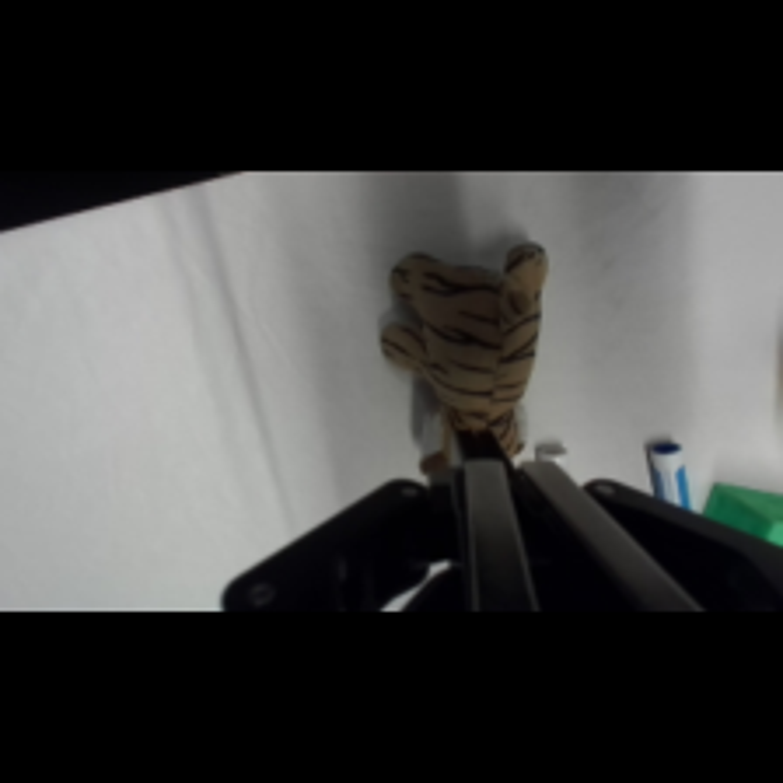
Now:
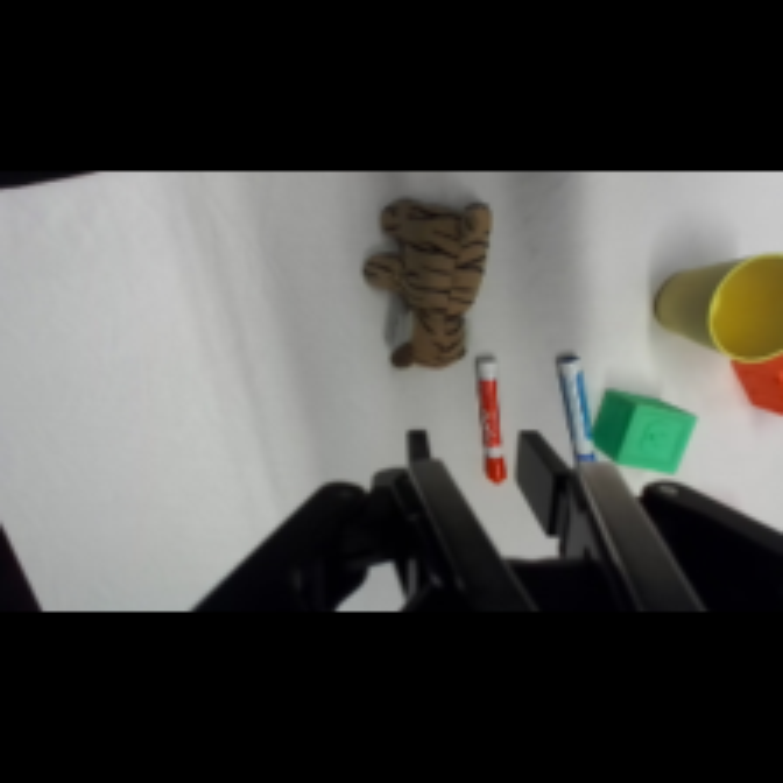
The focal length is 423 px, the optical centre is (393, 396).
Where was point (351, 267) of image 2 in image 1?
[364, 334]
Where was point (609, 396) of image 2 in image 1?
[719, 494]
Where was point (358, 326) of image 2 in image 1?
[376, 414]
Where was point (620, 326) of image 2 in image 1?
[736, 402]
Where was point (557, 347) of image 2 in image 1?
[649, 432]
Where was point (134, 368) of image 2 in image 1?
[92, 474]
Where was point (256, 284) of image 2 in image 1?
[241, 366]
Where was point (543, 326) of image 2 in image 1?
[628, 406]
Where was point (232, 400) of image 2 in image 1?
[217, 509]
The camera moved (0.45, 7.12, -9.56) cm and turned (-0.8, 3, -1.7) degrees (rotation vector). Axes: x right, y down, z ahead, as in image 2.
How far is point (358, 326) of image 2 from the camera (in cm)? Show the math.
Match in image 1: (376, 414)
Lens distortion: small
With the camera's turn undone = (376, 414) rotated by (0.8, -3, 1.7) degrees = (353, 407)
Disparity in y = 407 - 326 = 81 px
Pixels from centre = 407 - 396 = 11 px
Depth = (focal length * move down - pixels from centre * move ahead) / disparity = (423 * 7.12 - 11 * (-9.56)) / 81 = (3011.76 - (-105.16)) / 81 = 3116.92 / 81 = 38.5 cm
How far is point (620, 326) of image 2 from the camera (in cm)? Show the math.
Match in image 1: (736, 402)
Lens distortion: small
With the camera's turn undone = (736, 402) rotated by (0.8, -3, 1.7) degrees = (700, 405)
Disparity in x = 700 - 620 = 80 px
Pixels from centre = 700 - 393 = 307 px
Depth = (focal length * move right - pixels from centre * move ahead) / disparity = (423 * 0.45 - 307 * (-9.56)) / 80 = (190.35 - (-2934.92)) / 80 = 3125.27 / 80 = 39.1 cm
